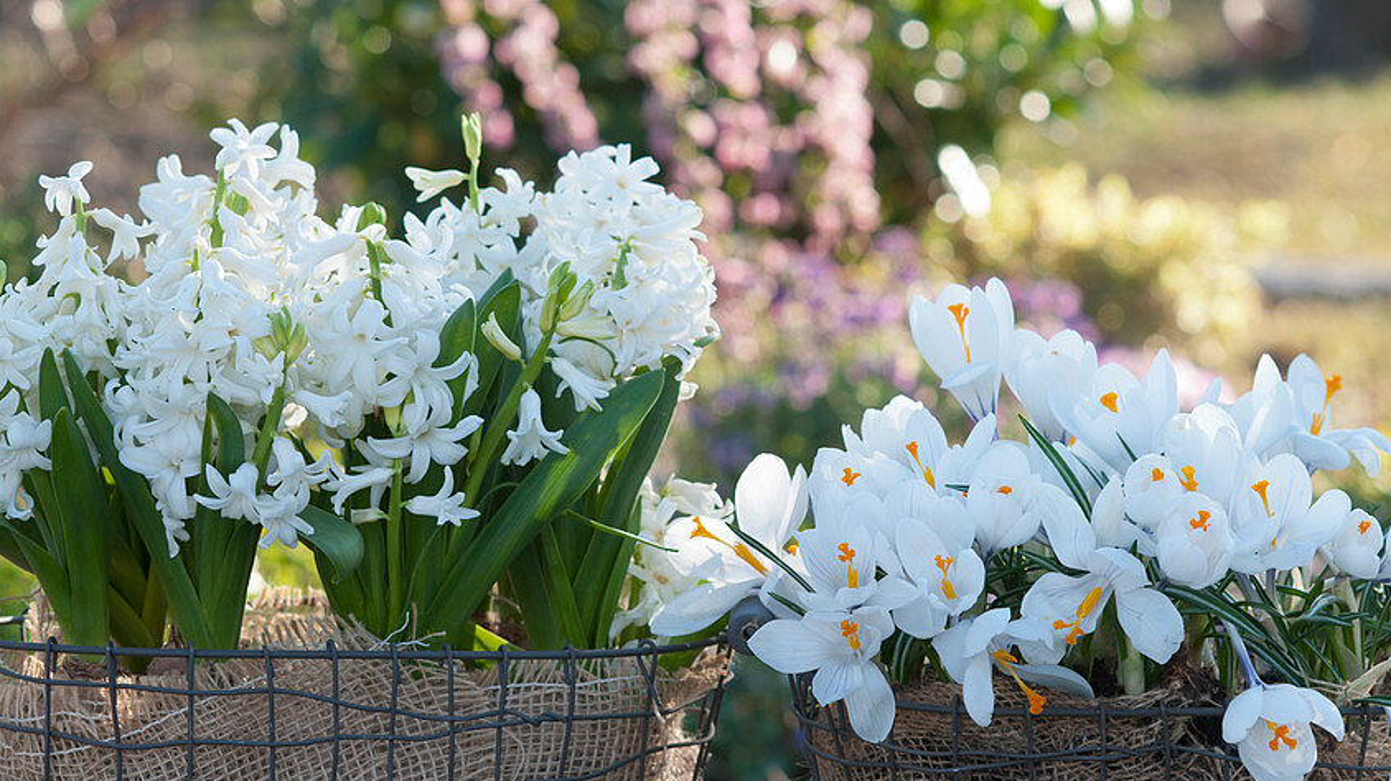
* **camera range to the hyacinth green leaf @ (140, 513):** 82.4 cm
